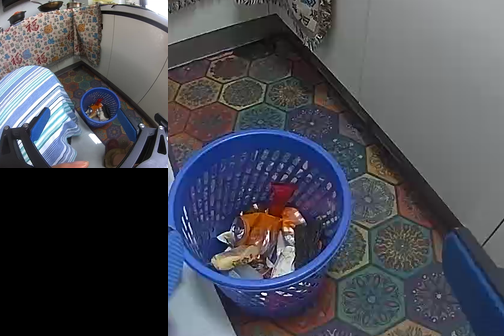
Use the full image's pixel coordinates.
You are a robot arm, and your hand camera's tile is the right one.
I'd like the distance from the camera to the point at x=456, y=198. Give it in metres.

approximately 0.645 metres

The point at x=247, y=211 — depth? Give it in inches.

approximately 26.5 inches

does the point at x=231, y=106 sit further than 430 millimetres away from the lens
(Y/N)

Y

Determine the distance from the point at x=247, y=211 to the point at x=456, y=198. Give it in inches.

approximately 15.2 inches

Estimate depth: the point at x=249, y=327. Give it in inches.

approximately 23.9 inches

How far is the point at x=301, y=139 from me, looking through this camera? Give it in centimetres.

approximately 55.4 centimetres

